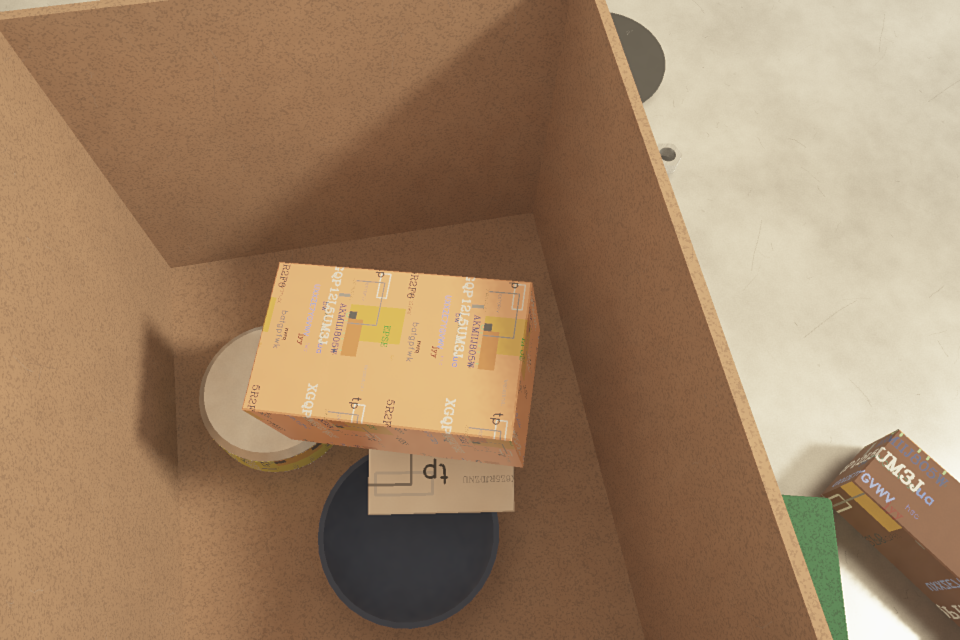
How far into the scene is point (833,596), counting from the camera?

40.5 cm.

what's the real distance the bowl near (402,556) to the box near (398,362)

15.4 cm.

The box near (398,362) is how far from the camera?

33.7 cm.

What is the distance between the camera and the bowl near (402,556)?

43.7 cm.

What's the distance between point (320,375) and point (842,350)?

35.5 cm.

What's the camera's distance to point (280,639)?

42.0 cm.

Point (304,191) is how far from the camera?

46.4 cm.

